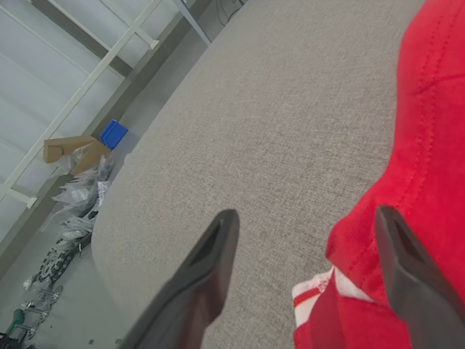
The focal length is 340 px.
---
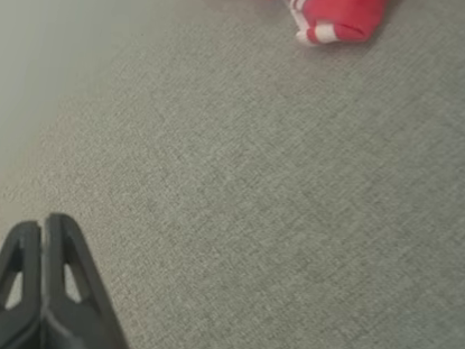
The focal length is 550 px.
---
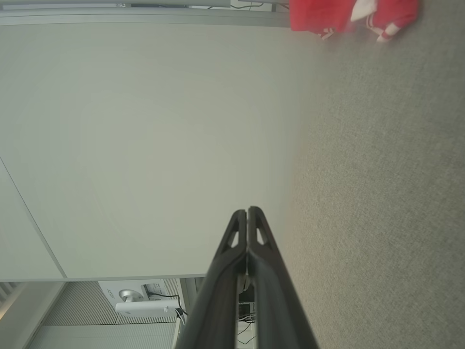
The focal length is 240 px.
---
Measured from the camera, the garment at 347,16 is 7.7 inches away.
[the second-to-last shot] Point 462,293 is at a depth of 7.7 inches.
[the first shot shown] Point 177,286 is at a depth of 3.3 inches.
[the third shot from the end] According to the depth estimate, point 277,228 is 8.6 inches from the camera.
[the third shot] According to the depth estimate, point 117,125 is 27.1 inches from the camera.
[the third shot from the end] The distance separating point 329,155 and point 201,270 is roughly 5.8 inches.
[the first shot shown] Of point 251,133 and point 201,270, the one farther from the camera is point 251,133.
